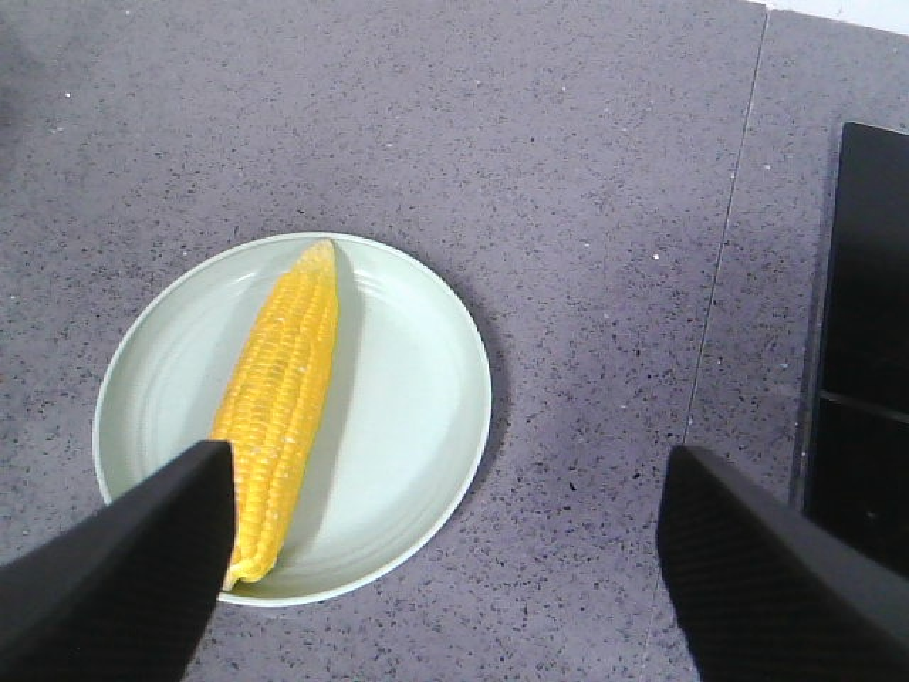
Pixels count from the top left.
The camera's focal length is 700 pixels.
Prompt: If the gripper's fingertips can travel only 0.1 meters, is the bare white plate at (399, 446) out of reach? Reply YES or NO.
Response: YES

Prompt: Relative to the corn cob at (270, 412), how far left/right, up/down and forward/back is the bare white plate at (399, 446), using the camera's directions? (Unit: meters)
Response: 0.056 meters to the right, 0.023 meters down and 0.037 meters forward

